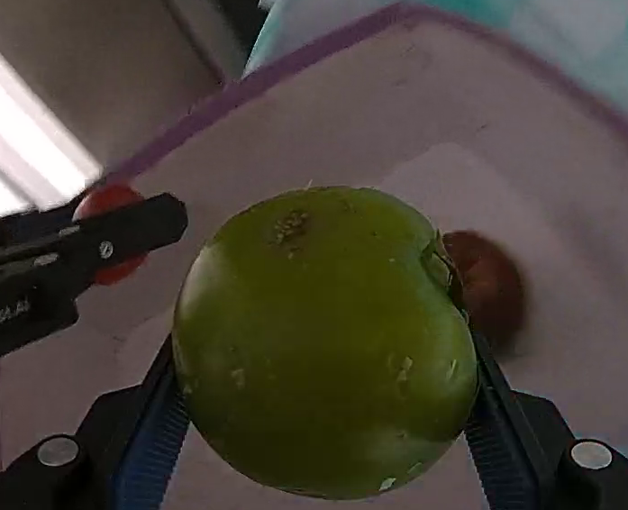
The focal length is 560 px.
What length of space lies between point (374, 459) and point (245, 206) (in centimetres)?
28.3

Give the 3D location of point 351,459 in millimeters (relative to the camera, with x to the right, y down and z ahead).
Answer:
(6, 33, 86)

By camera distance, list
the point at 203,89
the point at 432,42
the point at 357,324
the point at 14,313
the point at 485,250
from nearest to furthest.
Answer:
the point at 357,324
the point at 14,313
the point at 485,250
the point at 432,42
the point at 203,89

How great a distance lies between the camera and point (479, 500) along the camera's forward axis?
0.243m

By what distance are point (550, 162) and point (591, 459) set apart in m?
0.225

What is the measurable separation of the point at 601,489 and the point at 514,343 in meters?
0.223

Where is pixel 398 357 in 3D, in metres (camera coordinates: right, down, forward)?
(0.013, 0.016, 0.086)

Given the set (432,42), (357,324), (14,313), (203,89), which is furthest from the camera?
(203,89)

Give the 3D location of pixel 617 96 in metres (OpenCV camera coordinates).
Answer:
(0.206, -0.103, 0.325)

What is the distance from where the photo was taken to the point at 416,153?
14.58 inches

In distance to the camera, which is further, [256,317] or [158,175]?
[158,175]

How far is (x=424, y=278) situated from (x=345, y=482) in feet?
0.123

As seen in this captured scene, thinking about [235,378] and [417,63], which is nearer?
[235,378]

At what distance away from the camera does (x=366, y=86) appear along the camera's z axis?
0.323 metres

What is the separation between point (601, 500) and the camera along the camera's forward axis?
2.48 inches

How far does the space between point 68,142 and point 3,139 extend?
0.196m

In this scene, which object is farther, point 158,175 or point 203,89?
point 203,89

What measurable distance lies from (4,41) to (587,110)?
98.3 centimetres

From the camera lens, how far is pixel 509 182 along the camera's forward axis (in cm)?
32.5

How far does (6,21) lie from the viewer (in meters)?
0.776

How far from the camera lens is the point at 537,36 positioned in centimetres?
32.2

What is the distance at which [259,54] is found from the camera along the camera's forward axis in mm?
337

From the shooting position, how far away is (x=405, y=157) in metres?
0.371
